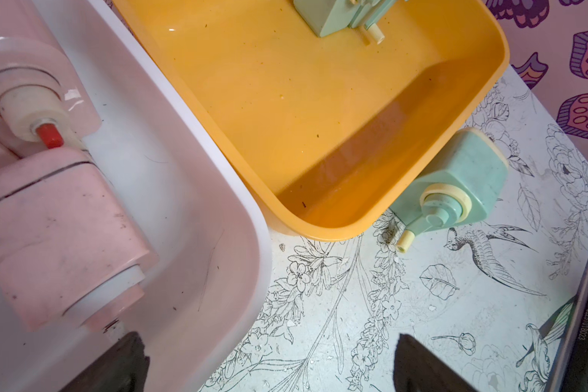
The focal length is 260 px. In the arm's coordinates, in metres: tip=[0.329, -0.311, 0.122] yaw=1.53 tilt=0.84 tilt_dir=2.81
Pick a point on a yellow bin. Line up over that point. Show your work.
Yellow bin: at (329, 116)
Where the gripper would land: (248, 333)
Error right in the picture: about 0.095 m
Error up in the picture: about 0.182 m
Picture right, in the arm's axes = (cos(yaw), sin(yaw)) = (cos(1.53), sin(1.53)) = (0.041, 0.999)
Picture up, in the arm's axes = (-sin(yaw), cos(yaw)) = (-0.999, 0.041)
Move = error right * picture right + error up * picture up = 0.095 * (0.041, 0.999) + 0.182 * (-0.999, 0.041) = (-0.178, 0.102) m
Target = tip + move = (0.329, -0.311) + (-0.178, 0.102) = (0.151, -0.209) m
Distance to move = sqrt((-0.178)^2 + 0.102^2) = 0.205 m
Already lined up (within 0.02 m)? 0.205 >= 0.02, so no
